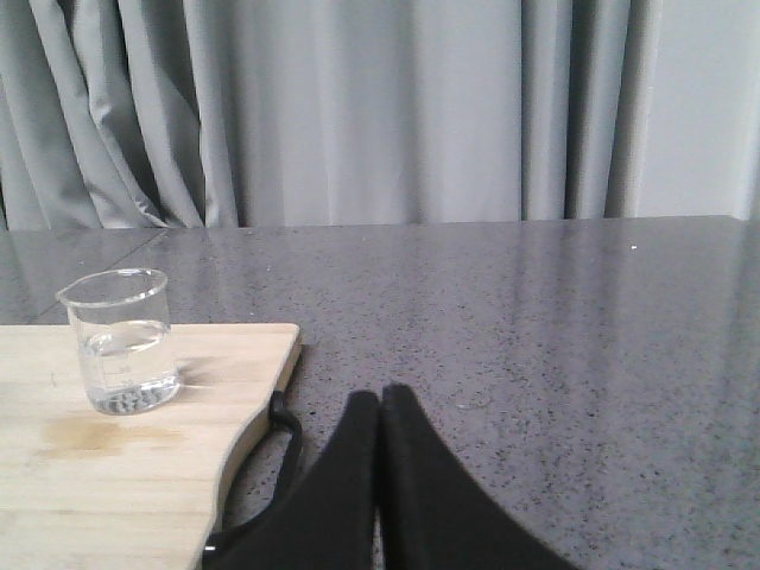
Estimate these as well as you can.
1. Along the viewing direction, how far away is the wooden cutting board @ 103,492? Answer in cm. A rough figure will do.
24cm
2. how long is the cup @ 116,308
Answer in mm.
76mm
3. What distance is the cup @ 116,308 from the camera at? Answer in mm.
275mm
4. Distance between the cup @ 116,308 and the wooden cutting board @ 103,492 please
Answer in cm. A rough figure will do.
8cm
